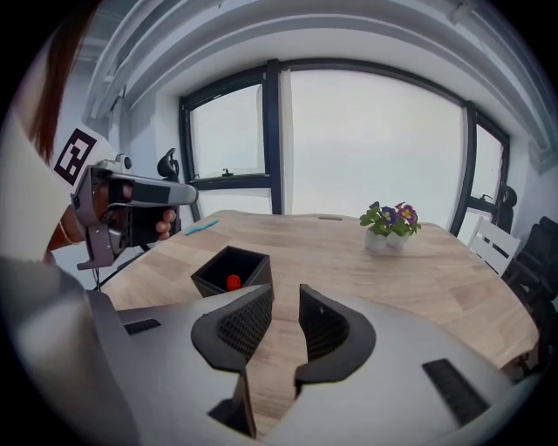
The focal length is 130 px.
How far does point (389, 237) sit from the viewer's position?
13.04 inches

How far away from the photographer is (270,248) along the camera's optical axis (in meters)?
0.417

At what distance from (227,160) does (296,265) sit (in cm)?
105.6

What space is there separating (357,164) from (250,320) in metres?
1.022

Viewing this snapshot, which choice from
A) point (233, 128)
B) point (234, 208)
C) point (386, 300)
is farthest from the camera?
point (234, 208)

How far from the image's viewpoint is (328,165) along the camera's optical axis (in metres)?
0.867

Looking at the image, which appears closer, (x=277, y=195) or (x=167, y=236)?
(x=167, y=236)

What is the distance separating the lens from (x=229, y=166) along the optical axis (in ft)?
3.362

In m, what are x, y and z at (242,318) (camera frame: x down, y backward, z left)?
(0.059, -0.068, 0.027)

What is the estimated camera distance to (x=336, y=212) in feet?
3.239

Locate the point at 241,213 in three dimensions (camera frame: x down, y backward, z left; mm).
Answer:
(-48, -733, 254)

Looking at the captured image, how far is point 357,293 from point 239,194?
1.063 metres

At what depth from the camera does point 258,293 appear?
0.089 metres

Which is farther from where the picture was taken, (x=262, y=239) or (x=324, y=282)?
(x=262, y=239)

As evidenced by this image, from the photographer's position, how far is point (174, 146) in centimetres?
87.9

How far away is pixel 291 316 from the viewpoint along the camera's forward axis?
0.213 metres

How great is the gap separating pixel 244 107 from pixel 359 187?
3.459ft

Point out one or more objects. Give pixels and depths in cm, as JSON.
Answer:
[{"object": "pen holder", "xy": [248, 266], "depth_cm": 22.0}]
